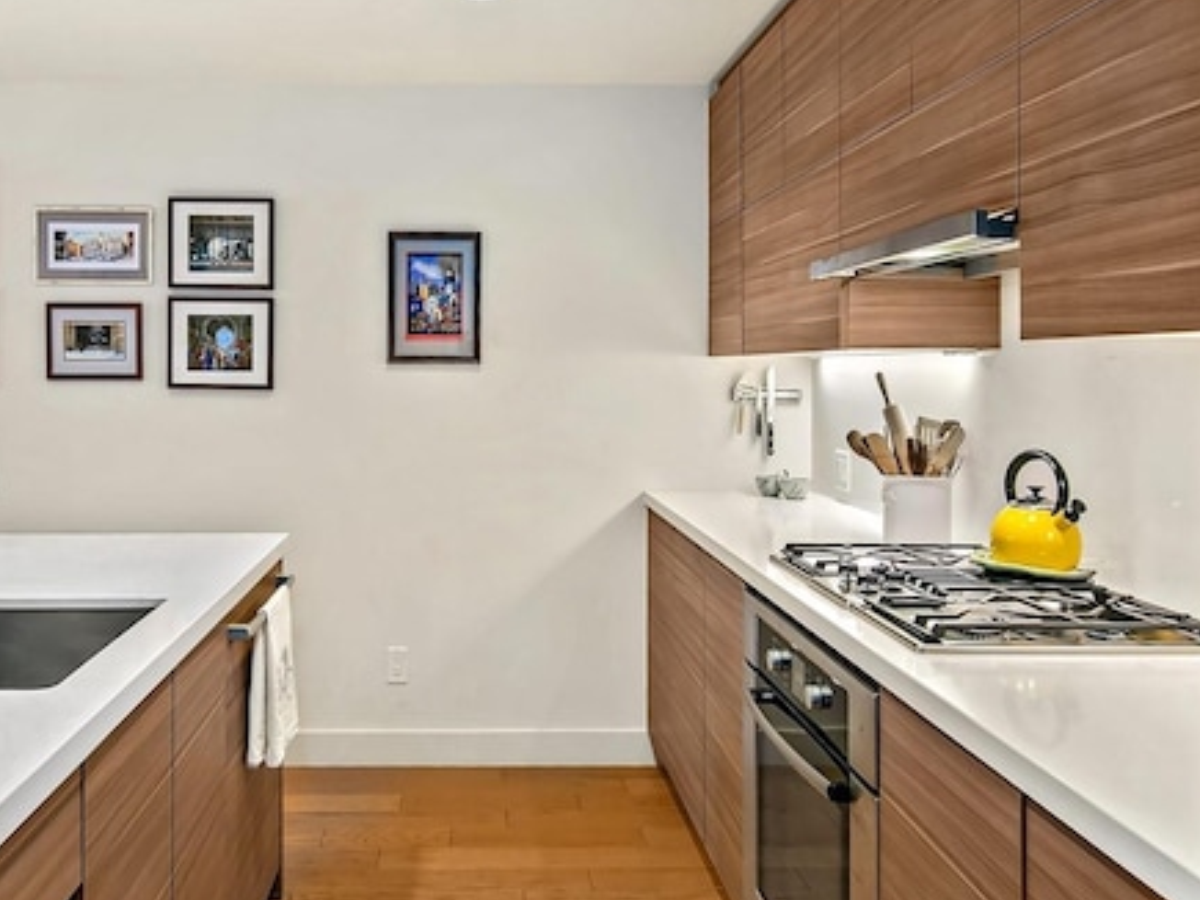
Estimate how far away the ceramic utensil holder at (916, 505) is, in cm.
253.0
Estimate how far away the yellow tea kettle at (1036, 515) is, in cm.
202.3
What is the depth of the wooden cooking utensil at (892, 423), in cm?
263.7
